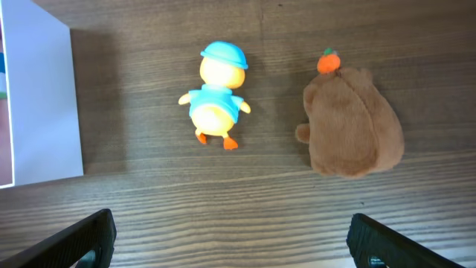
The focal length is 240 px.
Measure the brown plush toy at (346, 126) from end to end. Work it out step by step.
True size ≈ 10.9 cm
Edge pixels: (319, 74), (370, 172)
Apparent size = √((370 - 319)² + (172 - 74)²) = 110 px
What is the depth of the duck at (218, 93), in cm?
26.6
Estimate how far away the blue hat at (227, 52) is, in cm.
25.8
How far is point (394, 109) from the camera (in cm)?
29.0
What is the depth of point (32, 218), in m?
0.292
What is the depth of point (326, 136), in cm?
22.7
